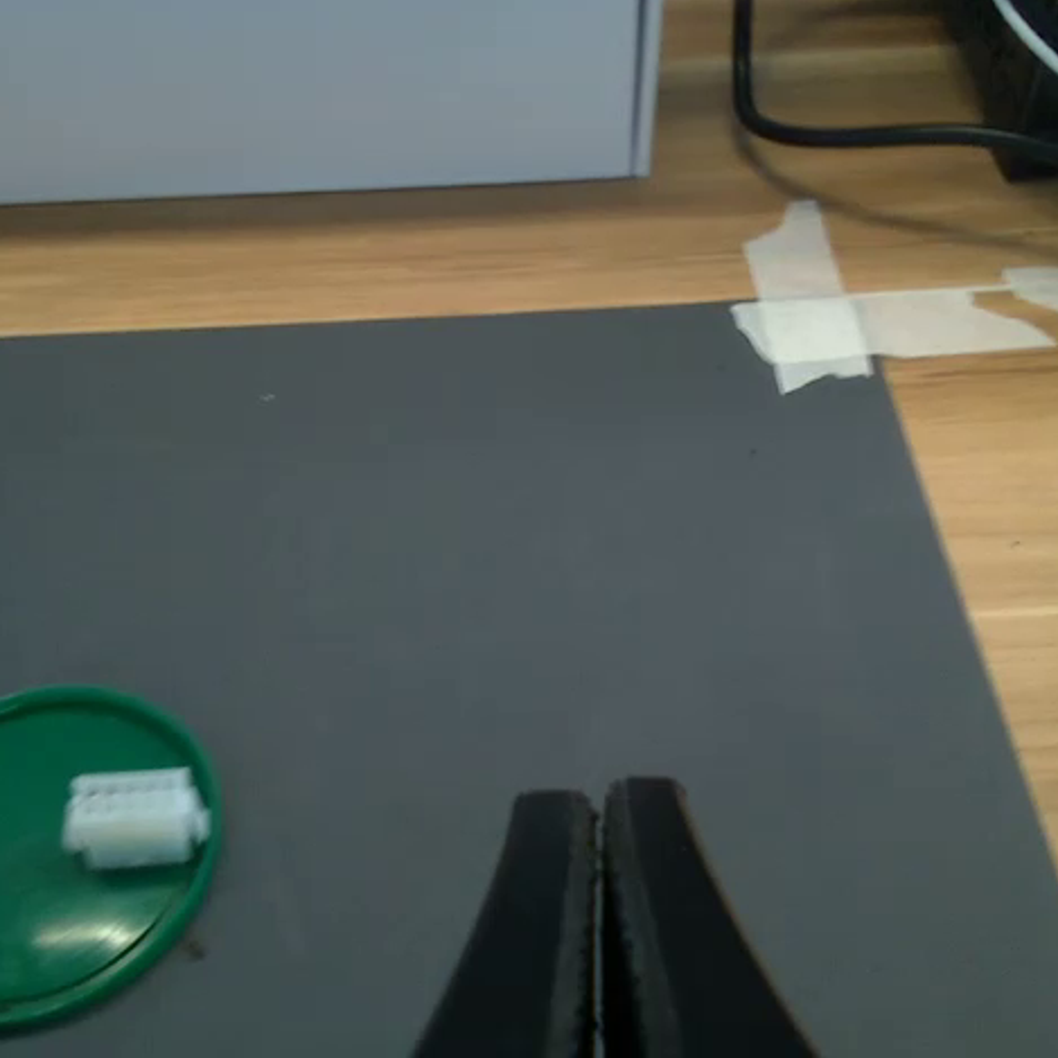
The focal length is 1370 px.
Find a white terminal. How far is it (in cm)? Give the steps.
Position in the image: (129, 820)
Endpoints: (65, 823), (209, 814)
Apparent size = sqrt((209 - 65)**2 + (823 - 814)**2) = 144 px
True size ~ 3.3 cm
Distance from the camera = focal length * true size / apparent size = 1370 * 3.3 / 144 = 31.4 cm
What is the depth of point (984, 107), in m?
0.548
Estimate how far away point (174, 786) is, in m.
0.332
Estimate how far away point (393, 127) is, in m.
0.493
